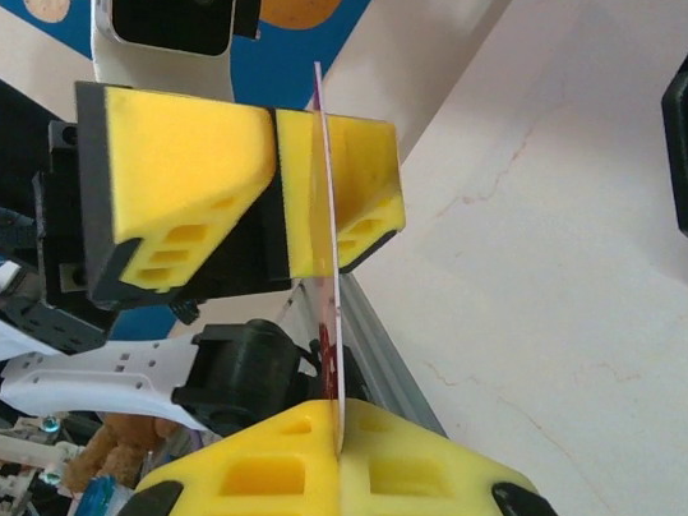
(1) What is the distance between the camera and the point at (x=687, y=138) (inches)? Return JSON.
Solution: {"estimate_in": 8.5}
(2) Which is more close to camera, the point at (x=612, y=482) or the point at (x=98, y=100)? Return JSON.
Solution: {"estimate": "point at (x=98, y=100)"}
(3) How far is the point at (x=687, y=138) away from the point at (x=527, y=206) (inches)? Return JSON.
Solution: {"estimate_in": 6.7}
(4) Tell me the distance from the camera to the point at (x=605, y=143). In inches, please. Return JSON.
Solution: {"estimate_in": 13.6}
